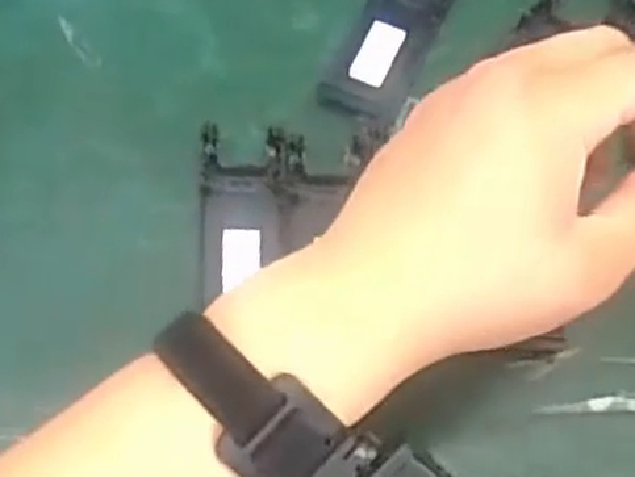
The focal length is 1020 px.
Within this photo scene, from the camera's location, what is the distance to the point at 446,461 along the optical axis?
414 mm

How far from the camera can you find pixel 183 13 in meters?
0.509

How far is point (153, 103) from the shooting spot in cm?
47.8

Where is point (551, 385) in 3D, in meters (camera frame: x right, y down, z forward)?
(0.097, 0.062, 0.438)

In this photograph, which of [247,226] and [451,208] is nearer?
[451,208]

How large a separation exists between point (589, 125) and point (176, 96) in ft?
0.684

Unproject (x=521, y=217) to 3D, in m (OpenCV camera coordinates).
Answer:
(0.065, -0.006, 0.338)

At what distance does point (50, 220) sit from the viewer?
0.443 meters

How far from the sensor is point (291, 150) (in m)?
0.466

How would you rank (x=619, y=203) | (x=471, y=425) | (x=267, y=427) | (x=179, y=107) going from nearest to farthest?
1. (x=267, y=427)
2. (x=619, y=203)
3. (x=471, y=425)
4. (x=179, y=107)

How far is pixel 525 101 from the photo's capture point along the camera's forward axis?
0.335 metres

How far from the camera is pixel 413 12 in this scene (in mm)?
519

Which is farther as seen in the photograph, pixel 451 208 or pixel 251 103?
pixel 251 103

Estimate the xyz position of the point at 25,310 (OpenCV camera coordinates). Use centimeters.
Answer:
(-12.3, 3.0, 42.3)

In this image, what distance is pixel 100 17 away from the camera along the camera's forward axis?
503 mm

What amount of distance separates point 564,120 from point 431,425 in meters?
0.141

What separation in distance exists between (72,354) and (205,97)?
0.454 feet

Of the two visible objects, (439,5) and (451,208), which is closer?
(451,208)

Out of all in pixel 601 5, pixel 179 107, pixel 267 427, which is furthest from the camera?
pixel 601 5

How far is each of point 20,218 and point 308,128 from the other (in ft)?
0.451

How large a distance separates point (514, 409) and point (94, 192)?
0.668 feet

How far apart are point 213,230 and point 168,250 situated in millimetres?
22

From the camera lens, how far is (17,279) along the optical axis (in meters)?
0.428
